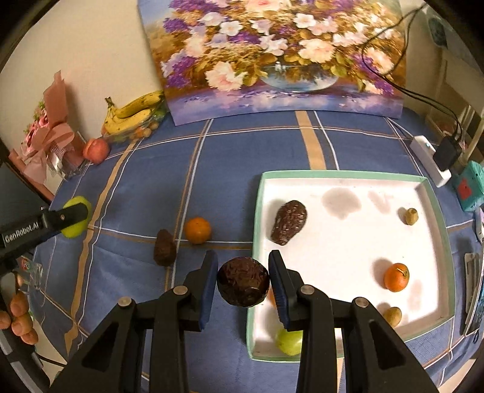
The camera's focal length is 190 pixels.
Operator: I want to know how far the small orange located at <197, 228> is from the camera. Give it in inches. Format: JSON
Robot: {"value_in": 9.0}
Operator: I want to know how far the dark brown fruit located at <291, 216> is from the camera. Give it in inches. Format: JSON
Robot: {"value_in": 8.2}
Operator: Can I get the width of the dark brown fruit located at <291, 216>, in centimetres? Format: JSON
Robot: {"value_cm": 3.4}
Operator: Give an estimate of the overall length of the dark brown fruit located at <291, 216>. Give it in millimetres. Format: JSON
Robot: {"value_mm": 56}
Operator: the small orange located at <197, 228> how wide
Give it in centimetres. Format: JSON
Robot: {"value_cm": 3.5}
